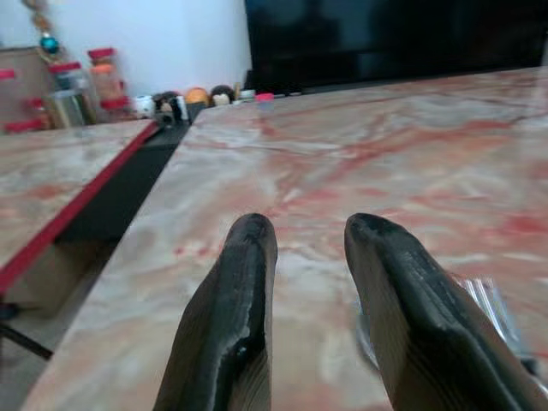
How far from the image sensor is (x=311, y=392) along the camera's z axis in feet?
0.587

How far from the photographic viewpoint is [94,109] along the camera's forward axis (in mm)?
1238

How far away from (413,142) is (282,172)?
0.620 feet

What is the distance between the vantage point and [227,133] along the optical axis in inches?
24.24

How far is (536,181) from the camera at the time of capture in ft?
1.120

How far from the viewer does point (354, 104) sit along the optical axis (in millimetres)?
708

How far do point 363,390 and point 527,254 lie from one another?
16.9 cm

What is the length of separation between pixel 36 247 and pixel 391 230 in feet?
1.335

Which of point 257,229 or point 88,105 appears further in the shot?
point 88,105

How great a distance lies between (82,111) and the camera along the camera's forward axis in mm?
1179

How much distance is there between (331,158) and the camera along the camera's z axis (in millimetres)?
451

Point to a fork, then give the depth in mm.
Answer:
(487, 298), 213 mm

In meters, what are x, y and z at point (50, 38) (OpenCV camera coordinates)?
(-0.861, -0.621, 1.335)

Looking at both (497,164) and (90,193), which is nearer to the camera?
(497,164)

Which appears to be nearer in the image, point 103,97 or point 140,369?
point 140,369

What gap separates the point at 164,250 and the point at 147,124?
1.817ft

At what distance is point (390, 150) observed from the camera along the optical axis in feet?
1.486

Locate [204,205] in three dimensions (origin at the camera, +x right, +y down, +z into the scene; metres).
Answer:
(-0.075, 0.009, 0.379)
